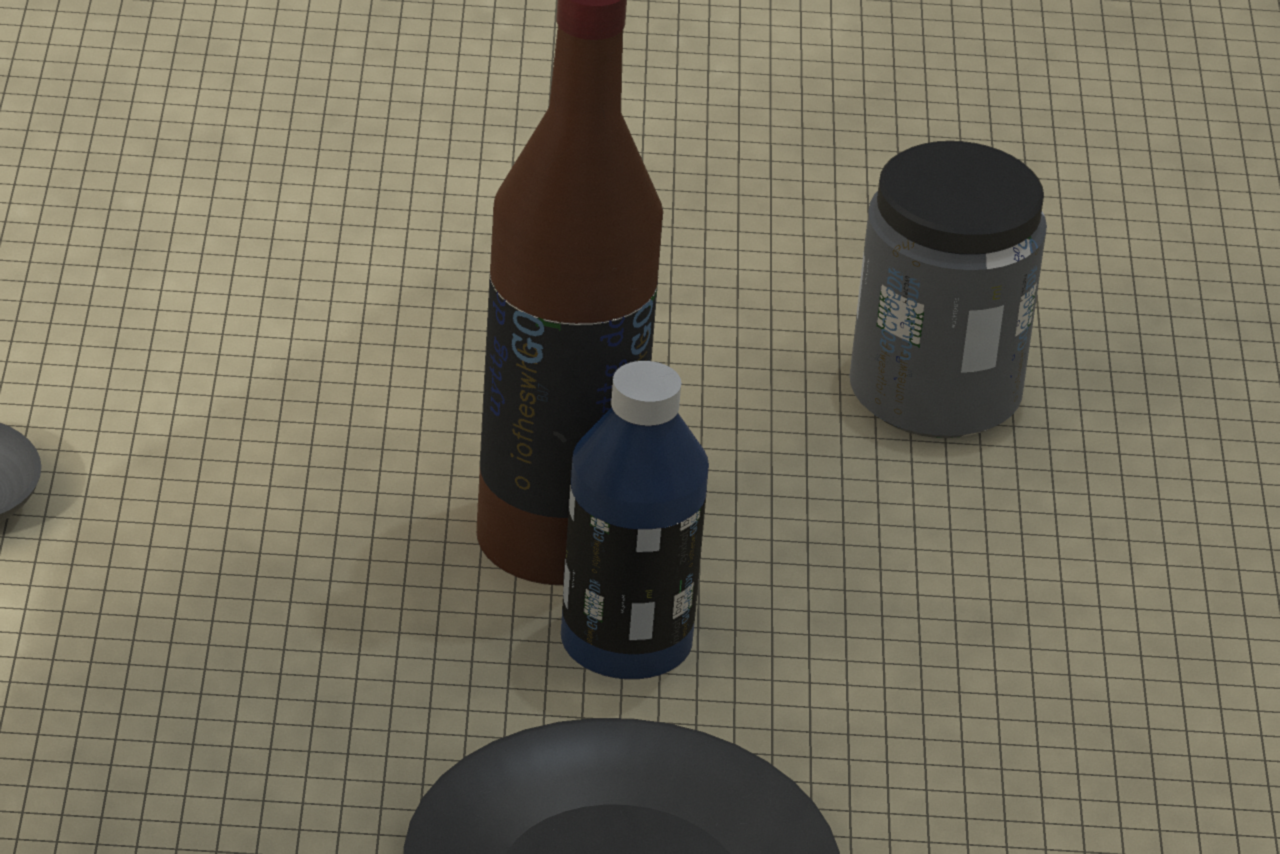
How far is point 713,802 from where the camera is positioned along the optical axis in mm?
1918

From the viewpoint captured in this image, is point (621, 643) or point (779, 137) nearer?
point (621, 643)

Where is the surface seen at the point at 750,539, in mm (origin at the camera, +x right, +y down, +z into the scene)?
(52, 53, 2082)

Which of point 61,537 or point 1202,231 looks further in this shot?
point 1202,231

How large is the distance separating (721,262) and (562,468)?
290mm

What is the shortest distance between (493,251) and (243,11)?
0.508 m

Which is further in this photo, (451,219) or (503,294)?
(451,219)

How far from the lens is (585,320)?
6.414 feet

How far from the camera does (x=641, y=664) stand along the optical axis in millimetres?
1990

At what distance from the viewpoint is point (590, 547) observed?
6.427ft

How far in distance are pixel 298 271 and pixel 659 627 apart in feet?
1.164

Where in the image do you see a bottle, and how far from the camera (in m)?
(635,531), 1.943 m

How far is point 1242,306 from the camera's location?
226.2 centimetres

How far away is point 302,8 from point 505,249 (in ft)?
1.711

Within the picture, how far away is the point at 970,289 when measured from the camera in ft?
6.873

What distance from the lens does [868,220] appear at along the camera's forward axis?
83.48 inches

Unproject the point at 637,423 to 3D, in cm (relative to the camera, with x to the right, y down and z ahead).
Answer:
(-0.1, -0.2, 192.7)

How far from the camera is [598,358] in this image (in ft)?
6.461
